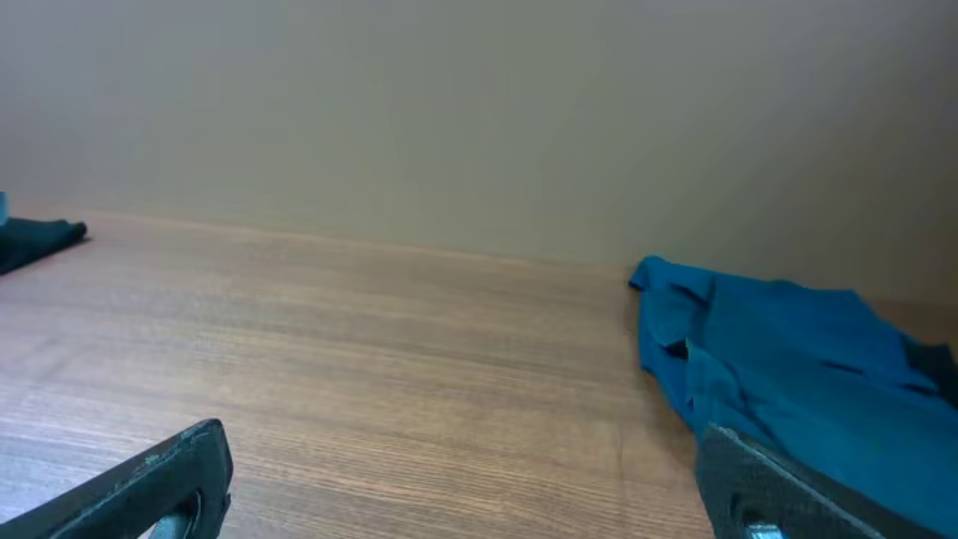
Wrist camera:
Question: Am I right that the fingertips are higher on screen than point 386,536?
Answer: Yes.

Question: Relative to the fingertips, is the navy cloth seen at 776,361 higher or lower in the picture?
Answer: Higher.

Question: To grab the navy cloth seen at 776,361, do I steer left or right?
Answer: Right.

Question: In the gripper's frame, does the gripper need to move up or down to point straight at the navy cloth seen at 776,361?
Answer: Down.

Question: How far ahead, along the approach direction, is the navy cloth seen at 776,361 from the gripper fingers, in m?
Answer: About 0.260 m.

